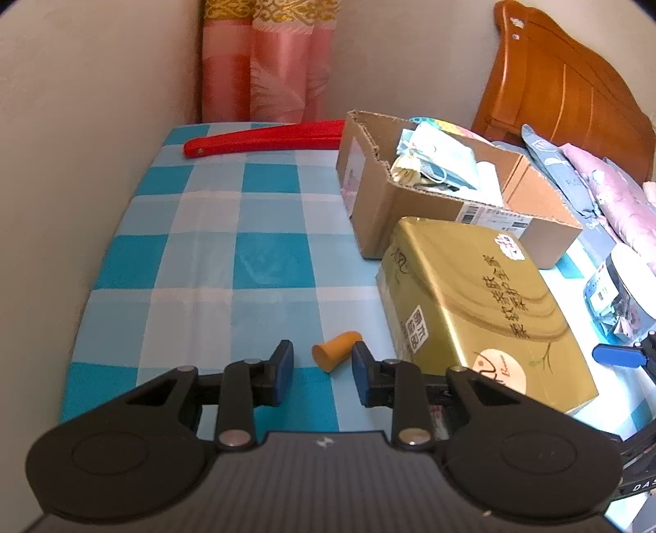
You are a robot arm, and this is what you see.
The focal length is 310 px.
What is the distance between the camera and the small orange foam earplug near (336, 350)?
Roughly 156 mm.

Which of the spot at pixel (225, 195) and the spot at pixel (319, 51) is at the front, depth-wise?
It's the spot at pixel (225, 195).

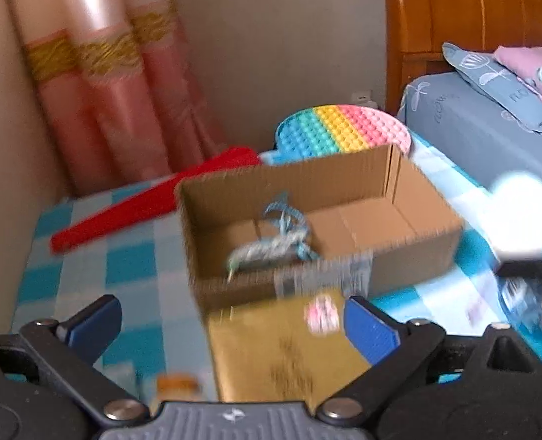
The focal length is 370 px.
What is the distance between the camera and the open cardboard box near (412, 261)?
Roughly 291 mm.

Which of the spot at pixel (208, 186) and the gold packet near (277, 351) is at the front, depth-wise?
It's the gold packet near (277, 351).

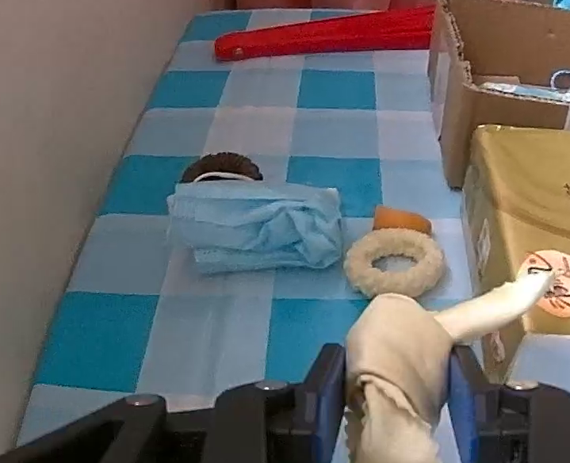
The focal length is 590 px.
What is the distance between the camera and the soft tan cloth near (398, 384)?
Roughly 131 mm.

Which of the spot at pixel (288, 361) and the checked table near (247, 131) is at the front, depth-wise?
It's the spot at pixel (288, 361).

